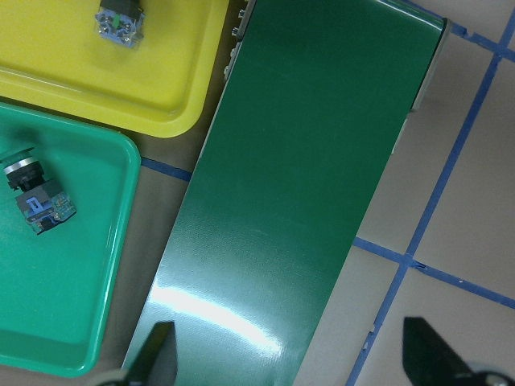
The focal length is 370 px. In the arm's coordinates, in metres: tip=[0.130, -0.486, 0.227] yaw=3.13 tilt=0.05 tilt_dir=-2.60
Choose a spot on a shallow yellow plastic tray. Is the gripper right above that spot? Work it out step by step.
Shallow yellow plastic tray: at (147, 88)
Spot straight below the gripper: (265, 244)
Gap right in the picture ≈ -0.108 m
Gap up in the picture ≈ 0.144 m
Picture right, in the arm's axes = (cos(yaw), sin(yaw)) = (cos(3.13), sin(3.13)) = (-1.000, 0.012)
Picture up, in the arm's axes = (-sin(yaw), cos(yaw)) = (-0.012, -1.000)
Move = gap right × picture right + gap up × picture up = -0.108 × (-1.000, 0.012) + 0.144 × (-0.012, -1.000) = (0.106, -0.145) m
New position = tip + move = (0.130, -0.486) + (0.106, -0.145) = (0.236, -0.631) m
Distance to move = √(0.106² + (-0.145)²) = 0.180 m
Lined up (within 0.02 m)? 0.180 ≥ 0.02, so no
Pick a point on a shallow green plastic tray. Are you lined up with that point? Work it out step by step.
Shallow green plastic tray: at (58, 273)
Spot straight below the gripper: (265, 244)
Gap right in the picture ≈ -0.210 m
Gap up in the picture ≈ -0.038 m
Picture right, in the arm's axes = (cos(yaw), sin(yaw)) = (cos(3.13), sin(3.13)) = (-1.000, 0.012)
Picture up, in the arm's axes = (-sin(yaw), cos(yaw)) = (-0.012, -1.000)
Move = gap right × picture right + gap up × picture up = -0.210 × (-1.000, 0.012) + (-0.038) × (-0.012, -1.000) = (0.210, 0.035) m
New position = tip + move = (0.130, -0.486) + (0.210, 0.035) = (0.340, -0.451) m
Distance to move = √(0.210² + 0.035²) = 0.213 m
Lined up (within 0.02 m)? 0.213 ≥ 0.02, so no
